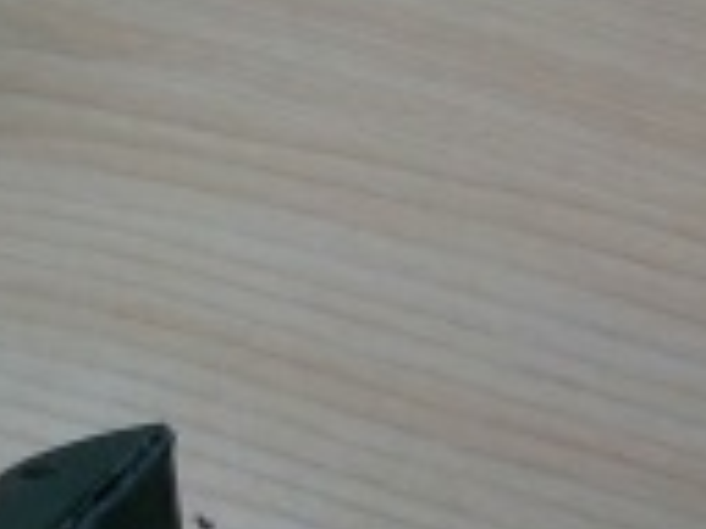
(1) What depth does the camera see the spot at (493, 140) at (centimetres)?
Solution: 21.8 centimetres
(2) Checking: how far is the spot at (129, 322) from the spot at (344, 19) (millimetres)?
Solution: 85 millimetres
